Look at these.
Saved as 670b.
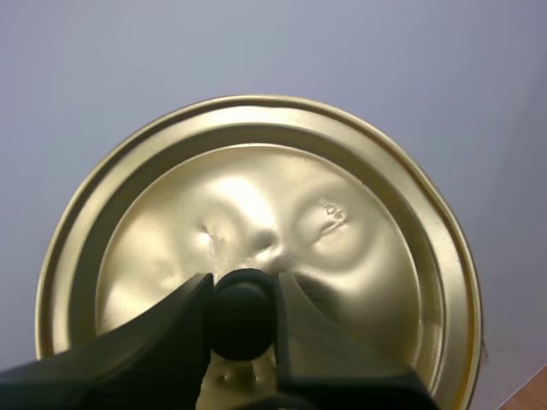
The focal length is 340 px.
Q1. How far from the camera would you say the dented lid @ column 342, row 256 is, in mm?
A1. 150 millimetres

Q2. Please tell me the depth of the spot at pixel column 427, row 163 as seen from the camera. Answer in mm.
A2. 360 millimetres

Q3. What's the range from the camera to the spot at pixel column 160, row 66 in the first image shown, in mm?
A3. 314 millimetres

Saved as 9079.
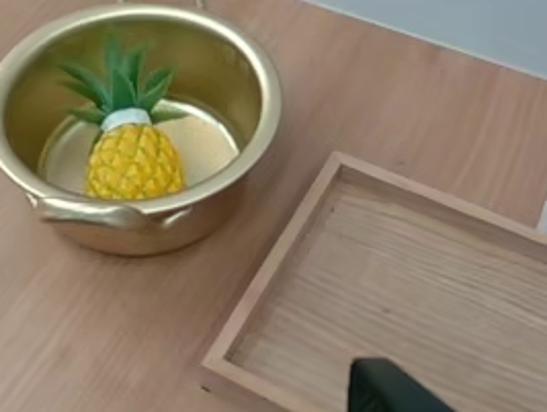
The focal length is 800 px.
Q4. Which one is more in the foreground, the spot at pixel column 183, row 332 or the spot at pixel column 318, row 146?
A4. the spot at pixel column 183, row 332

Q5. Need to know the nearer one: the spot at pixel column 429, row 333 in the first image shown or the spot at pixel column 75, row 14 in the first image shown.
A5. the spot at pixel column 429, row 333 in the first image shown

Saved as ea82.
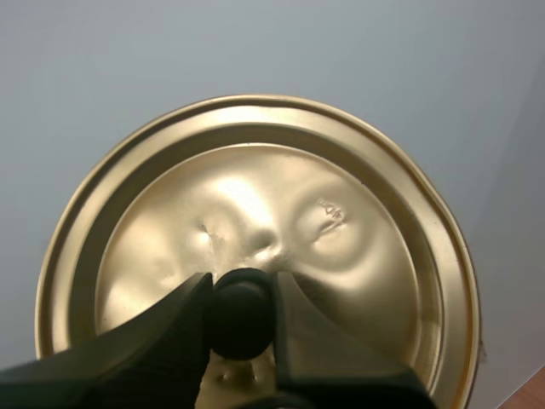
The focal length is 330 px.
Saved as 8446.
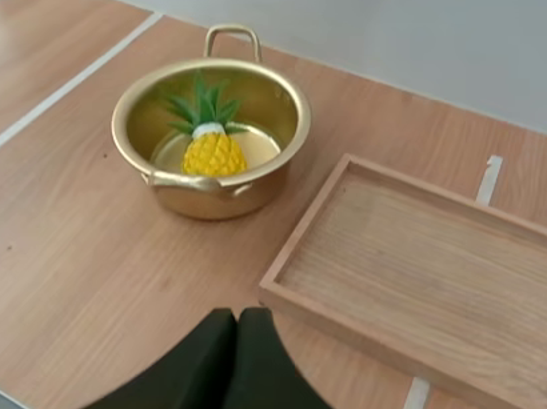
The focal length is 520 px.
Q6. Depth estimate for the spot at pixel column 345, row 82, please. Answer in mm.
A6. 582 millimetres

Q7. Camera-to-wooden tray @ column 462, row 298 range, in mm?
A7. 394 millimetres

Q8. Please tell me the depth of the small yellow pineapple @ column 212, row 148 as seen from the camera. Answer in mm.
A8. 440 millimetres

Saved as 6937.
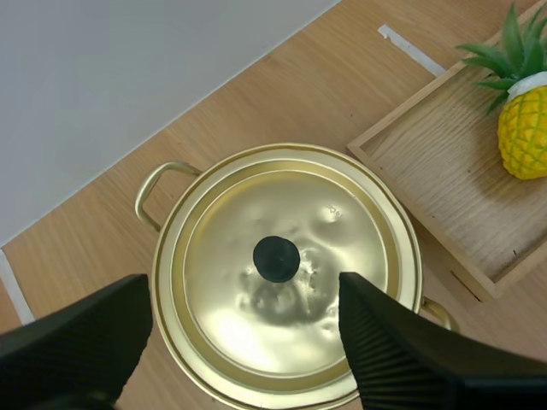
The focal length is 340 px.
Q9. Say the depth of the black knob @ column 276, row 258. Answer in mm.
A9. 186 millimetres

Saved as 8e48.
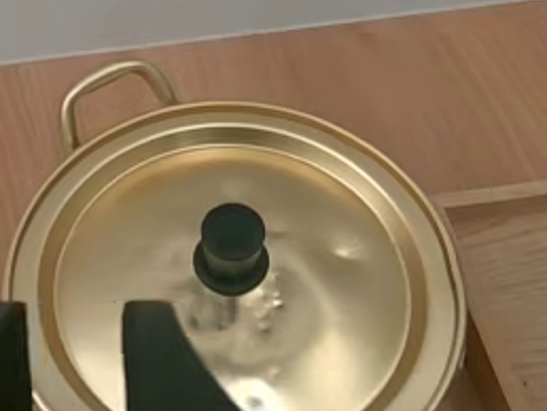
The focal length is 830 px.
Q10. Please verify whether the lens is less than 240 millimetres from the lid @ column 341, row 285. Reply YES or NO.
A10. NO

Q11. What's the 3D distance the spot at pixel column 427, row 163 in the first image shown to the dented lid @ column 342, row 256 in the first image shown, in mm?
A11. 257 millimetres

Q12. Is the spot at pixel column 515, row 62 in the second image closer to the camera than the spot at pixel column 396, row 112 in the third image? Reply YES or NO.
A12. NO

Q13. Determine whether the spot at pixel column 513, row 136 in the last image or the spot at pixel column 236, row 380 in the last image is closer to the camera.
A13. the spot at pixel column 236, row 380 in the last image

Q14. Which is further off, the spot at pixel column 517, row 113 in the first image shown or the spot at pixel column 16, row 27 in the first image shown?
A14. the spot at pixel column 517, row 113 in the first image shown

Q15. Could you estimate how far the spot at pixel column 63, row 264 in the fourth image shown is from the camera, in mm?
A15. 429 millimetres

